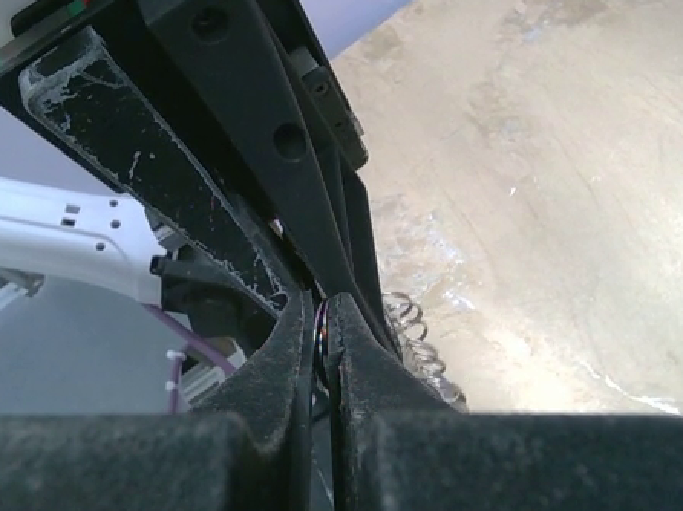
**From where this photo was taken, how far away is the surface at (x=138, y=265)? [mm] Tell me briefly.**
The distance from the camera to the surface at (x=138, y=265) is 391 mm.

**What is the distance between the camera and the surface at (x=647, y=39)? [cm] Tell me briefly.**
The distance from the camera to the surface at (x=647, y=39) is 50.2 cm.

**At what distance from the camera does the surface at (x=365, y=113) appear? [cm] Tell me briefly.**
Relative to the camera, the surface at (x=365, y=113) sits at a depth of 61.0 cm.

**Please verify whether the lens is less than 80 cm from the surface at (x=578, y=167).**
Yep.

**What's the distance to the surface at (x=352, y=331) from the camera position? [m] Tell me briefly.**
Along the camera's viewing axis, the surface at (x=352, y=331) is 0.115 m out.

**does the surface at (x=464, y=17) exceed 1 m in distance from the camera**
Nope.

